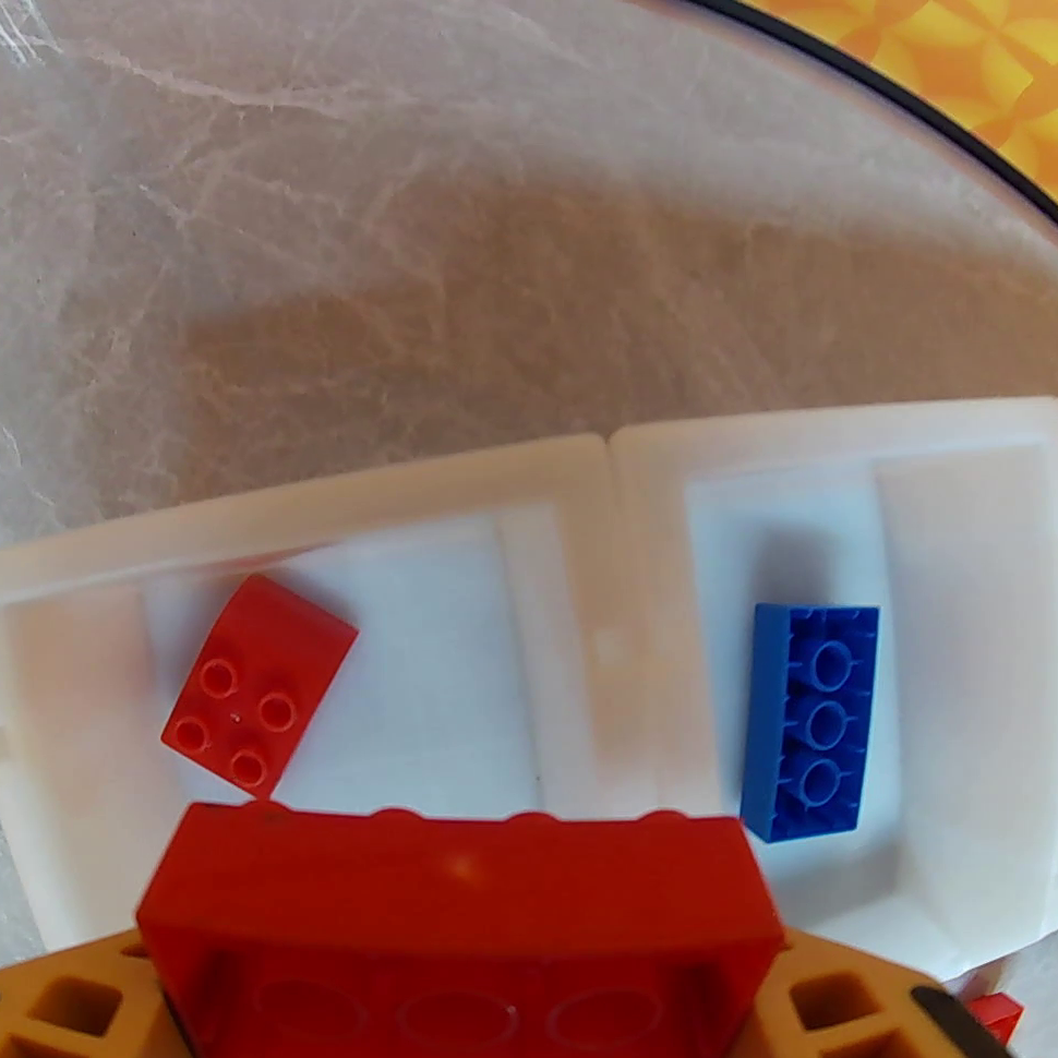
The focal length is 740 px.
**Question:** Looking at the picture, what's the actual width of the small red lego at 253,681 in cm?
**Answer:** 3.2

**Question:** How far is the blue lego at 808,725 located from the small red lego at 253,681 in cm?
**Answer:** 14.4

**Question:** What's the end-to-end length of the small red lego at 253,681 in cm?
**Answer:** 5.1

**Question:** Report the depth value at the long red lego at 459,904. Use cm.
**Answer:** 6.4

